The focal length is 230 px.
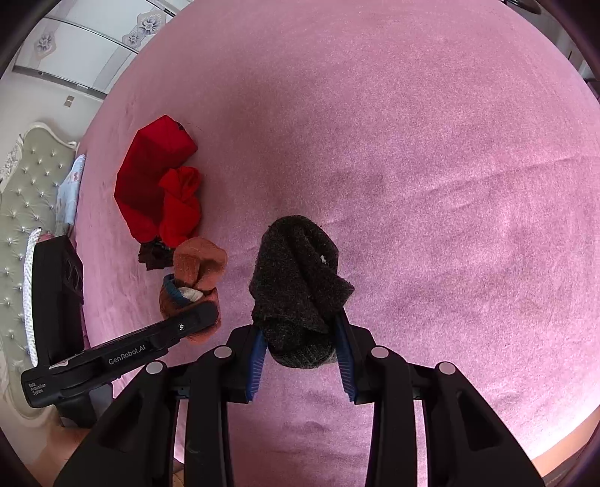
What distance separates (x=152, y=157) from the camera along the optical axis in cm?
24.9

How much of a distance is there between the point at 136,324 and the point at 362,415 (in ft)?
1.369

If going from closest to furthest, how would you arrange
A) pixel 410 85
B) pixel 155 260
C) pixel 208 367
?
pixel 208 367, pixel 410 85, pixel 155 260

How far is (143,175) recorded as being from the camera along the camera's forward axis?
0.819 ft

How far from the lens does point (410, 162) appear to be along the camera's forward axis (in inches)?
6.32

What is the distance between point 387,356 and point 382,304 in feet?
0.339

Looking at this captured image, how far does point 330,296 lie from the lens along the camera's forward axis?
0.106 meters

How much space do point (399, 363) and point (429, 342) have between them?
10.9cm

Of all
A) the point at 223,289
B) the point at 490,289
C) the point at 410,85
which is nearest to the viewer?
the point at 490,289

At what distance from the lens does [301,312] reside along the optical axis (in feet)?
0.329

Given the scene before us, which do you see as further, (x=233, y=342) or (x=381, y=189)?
(x=381, y=189)

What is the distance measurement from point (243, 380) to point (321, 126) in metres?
0.212

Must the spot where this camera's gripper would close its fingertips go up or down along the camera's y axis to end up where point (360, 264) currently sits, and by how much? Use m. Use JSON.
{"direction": "up", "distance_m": 0.027}

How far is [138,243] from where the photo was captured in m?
0.349

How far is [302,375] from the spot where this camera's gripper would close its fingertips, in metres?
0.101

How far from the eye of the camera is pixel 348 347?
0.080 metres

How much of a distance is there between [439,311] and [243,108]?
302 mm

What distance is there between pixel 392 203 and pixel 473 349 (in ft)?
0.439

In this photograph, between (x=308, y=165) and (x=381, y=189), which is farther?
(x=308, y=165)

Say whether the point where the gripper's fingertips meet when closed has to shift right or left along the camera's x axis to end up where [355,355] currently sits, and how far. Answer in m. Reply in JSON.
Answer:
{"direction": "right", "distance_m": 0.019}

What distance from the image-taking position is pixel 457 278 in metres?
0.141

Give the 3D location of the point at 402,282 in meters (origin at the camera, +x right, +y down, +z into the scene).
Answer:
(0.079, 0.023, 0.161)

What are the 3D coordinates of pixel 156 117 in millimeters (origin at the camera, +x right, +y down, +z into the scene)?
(-307, -290, 368)

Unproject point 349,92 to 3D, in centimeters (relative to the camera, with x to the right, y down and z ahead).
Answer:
(5.0, -15.7, 18.4)

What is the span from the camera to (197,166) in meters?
0.275

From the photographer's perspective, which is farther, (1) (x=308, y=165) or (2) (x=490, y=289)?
(1) (x=308, y=165)

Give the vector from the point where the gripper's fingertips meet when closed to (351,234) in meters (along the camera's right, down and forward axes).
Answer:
(0.041, -0.050, 0.052)
